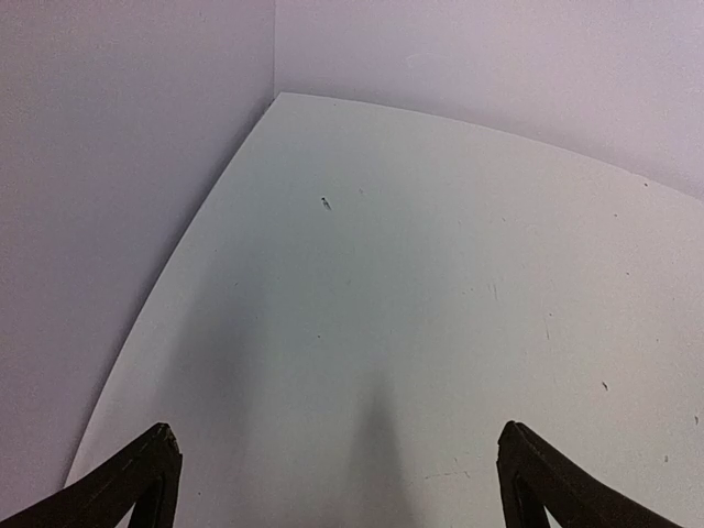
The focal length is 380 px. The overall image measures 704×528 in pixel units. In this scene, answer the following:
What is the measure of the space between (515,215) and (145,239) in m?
0.28

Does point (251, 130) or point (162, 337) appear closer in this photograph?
point (162, 337)

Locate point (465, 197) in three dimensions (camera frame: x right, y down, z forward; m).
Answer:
(0.106, -0.051, 0.305)

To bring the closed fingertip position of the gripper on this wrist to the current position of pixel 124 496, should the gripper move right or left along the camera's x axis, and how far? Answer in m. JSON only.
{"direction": "left", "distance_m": 0.048}

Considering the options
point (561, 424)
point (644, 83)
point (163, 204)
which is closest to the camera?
point (561, 424)

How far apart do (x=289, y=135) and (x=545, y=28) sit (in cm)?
31.2

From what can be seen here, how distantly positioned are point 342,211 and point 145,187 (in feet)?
0.46

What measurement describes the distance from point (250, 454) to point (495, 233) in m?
0.23

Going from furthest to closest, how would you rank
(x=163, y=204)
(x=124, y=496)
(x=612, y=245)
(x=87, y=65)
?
(x=612, y=245) > (x=163, y=204) > (x=87, y=65) > (x=124, y=496)

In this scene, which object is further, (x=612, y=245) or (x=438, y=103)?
(x=438, y=103)

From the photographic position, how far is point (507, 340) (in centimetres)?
21.0

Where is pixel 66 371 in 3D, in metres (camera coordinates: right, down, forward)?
(-0.129, 0.053, 0.137)

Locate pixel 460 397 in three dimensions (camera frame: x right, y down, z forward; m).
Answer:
(0.063, 0.075, 0.184)

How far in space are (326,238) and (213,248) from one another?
0.08m

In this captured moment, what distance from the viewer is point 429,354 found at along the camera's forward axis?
201 millimetres

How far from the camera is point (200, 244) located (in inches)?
9.53

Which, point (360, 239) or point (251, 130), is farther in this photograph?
point (251, 130)

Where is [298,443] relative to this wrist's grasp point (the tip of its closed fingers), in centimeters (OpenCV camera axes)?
(-2.0, 3.5, 6.8)

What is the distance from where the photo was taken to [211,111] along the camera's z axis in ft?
0.86

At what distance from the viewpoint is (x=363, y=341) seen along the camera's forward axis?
0.20 meters

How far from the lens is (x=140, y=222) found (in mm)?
195

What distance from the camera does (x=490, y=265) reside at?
25.2 cm

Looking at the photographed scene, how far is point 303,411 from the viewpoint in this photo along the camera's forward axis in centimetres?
17.3

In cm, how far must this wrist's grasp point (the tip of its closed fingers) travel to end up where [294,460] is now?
7.8

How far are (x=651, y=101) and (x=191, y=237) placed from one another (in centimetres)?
55.1

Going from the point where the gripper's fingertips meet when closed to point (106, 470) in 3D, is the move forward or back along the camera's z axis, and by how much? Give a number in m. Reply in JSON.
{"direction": "back", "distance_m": 0.031}

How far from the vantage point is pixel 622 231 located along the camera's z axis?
302 millimetres
